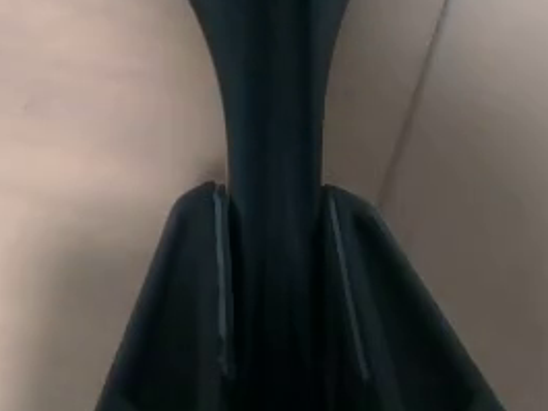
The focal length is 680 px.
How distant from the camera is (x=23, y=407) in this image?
144 millimetres

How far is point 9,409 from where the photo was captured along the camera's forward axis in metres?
0.144

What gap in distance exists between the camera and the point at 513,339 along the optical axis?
0.159 meters

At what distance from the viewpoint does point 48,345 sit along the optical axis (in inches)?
5.82
